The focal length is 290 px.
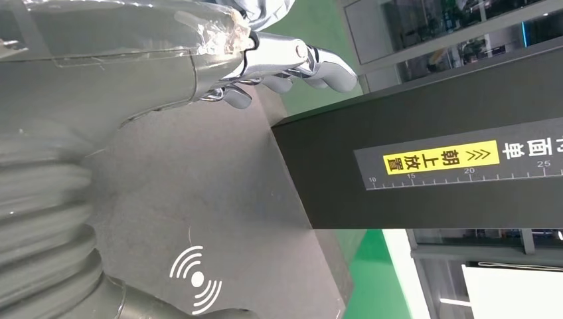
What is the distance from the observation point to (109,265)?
0.176 meters
